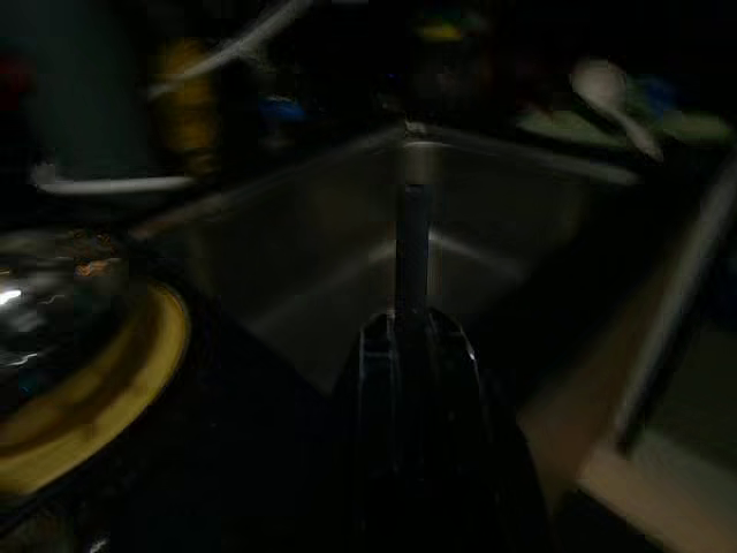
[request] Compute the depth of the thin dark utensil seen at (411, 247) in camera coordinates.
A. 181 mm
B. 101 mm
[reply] B
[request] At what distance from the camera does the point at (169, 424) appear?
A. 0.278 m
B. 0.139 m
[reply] A
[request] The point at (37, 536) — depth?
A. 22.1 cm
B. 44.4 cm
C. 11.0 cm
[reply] A
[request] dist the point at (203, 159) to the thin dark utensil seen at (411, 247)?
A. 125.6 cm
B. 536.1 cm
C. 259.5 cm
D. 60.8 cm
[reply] D
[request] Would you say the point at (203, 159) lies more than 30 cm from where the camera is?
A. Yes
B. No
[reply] A
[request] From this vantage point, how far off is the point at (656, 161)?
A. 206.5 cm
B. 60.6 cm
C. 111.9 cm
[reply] B
